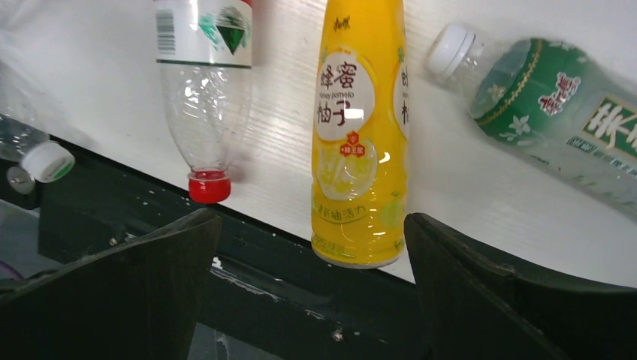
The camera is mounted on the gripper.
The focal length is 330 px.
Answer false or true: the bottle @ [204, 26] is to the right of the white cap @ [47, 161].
true
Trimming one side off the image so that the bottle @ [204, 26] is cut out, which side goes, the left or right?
left
